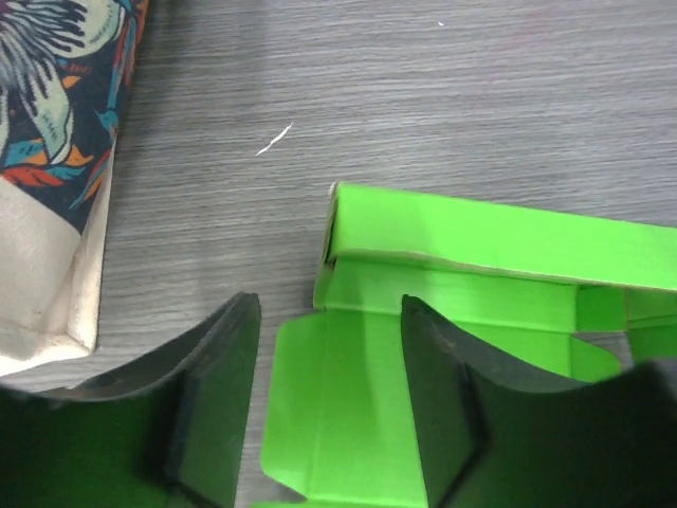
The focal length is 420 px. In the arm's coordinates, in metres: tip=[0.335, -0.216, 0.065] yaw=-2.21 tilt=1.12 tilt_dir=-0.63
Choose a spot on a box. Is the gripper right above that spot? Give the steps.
Box: at (384, 246)
Where the gripper would land: (331, 317)
Offset right in the image ≈ 0.014 m
Offset up in the image ≈ 0.011 m
Image right, in the arm's axes = (cos(yaw), sin(yaw)) = (cos(-2.21), sin(-2.21)) = (-0.597, -0.803)
Image up, in the arm's axes = (-sin(yaw), cos(yaw)) = (0.803, -0.597)
Move = offset right × image right + offset up × image up = 0.014 × (-0.597, -0.803) + 0.011 × (0.803, -0.597) = (0.000, -0.018) m
New position = tip + move = (0.335, -0.216) + (0.000, -0.018) = (0.335, -0.234) m
Length of the move = √(0.000² + (-0.018)²) = 0.018 m
Lined up (within 0.02 m)? 0.018 < 0.02, so yes
